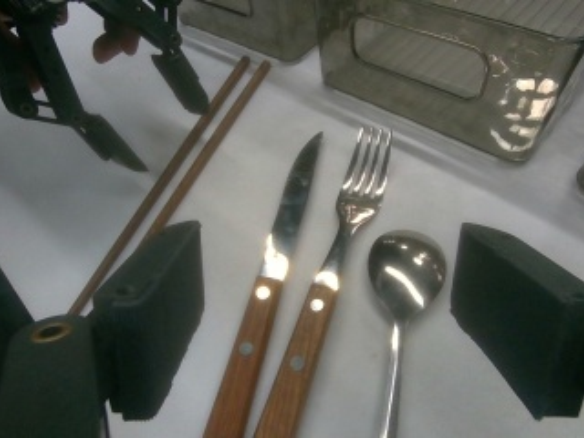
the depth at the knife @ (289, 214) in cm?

22

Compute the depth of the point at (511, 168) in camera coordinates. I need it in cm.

23

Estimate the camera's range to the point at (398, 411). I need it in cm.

16

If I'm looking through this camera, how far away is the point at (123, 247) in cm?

23

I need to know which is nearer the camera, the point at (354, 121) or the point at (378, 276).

point at (378, 276)

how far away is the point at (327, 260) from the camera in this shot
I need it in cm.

20

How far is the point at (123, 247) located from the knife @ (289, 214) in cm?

10

